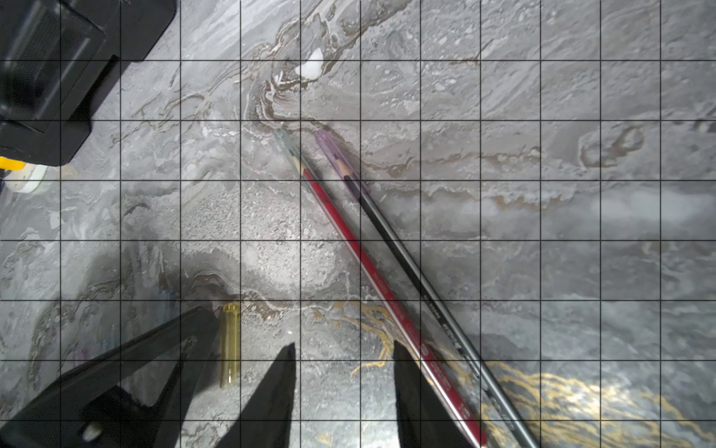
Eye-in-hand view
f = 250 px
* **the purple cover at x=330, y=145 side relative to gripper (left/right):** Left.
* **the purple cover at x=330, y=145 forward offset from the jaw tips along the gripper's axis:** 9 centimetres.
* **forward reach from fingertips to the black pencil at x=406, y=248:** 5 centimetres.
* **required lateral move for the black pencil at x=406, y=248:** Right.
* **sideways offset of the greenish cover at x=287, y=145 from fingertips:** 4 centimetres left.
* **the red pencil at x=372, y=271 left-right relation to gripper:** Right.
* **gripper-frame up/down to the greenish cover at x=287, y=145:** 5 centimetres up.
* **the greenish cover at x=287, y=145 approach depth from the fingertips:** 10 centimetres.
